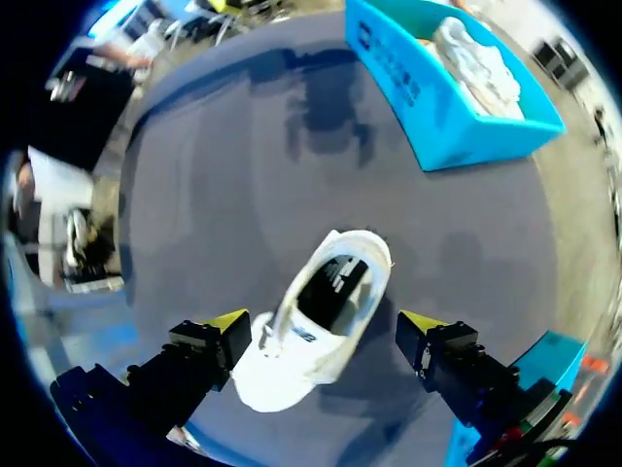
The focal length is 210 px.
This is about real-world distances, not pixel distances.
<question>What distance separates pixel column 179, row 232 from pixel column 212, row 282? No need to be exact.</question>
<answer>approximately 109 mm</answer>
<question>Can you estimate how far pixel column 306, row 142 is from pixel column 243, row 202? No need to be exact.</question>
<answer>approximately 128 mm</answer>
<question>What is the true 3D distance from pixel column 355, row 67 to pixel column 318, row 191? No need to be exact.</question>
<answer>approximately 270 mm</answer>
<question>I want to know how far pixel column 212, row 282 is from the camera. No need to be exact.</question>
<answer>approximately 272 mm</answer>
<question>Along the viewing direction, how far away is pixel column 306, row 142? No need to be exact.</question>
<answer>approximately 278 mm</answer>
